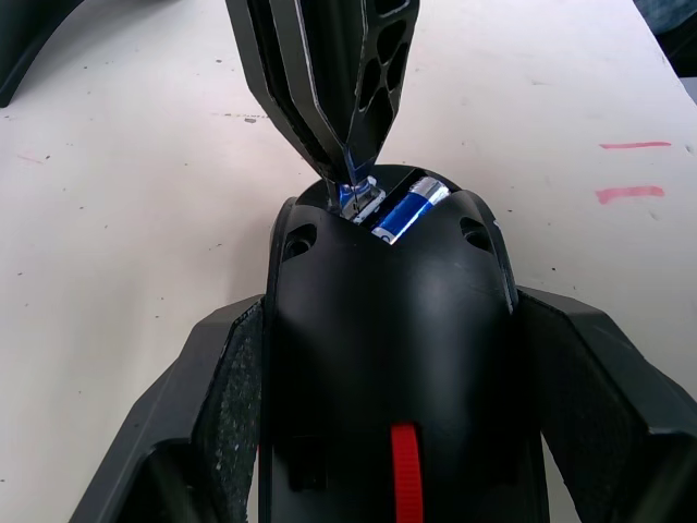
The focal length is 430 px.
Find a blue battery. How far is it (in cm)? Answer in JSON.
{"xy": [427, 191], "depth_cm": 10.3}
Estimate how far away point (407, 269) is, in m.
0.092
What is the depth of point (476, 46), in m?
0.183
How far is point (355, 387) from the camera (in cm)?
7.9
